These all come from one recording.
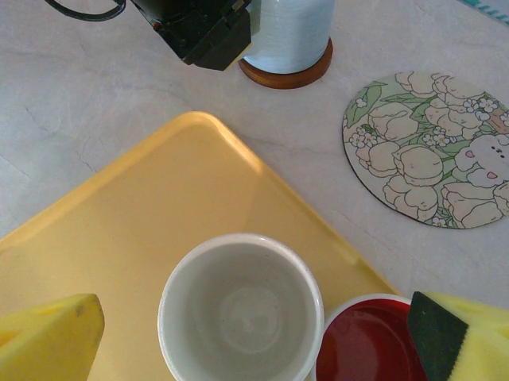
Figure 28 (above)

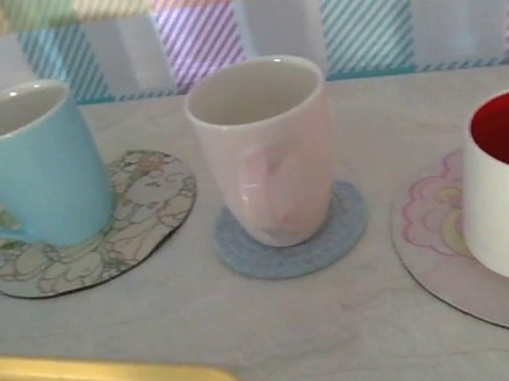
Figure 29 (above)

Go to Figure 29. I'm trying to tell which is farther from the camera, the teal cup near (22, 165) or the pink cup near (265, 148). teal cup
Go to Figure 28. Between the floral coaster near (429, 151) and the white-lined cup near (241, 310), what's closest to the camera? white-lined cup
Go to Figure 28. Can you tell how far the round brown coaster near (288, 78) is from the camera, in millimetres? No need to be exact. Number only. 338
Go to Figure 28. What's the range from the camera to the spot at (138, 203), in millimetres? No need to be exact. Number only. 293
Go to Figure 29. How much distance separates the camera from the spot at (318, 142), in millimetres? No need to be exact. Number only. 301
